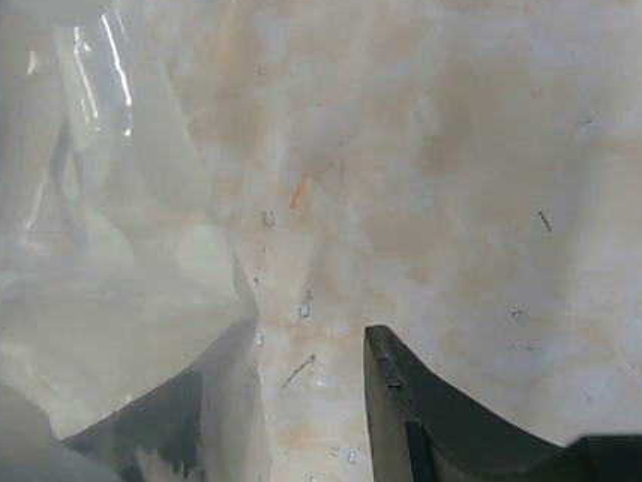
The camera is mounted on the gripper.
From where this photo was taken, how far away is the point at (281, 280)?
230mm.

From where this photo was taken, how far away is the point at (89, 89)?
296mm.

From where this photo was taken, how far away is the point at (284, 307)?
228mm.

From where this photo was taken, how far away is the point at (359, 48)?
223mm.

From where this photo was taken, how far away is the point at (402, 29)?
215mm.

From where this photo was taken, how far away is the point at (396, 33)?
216mm.

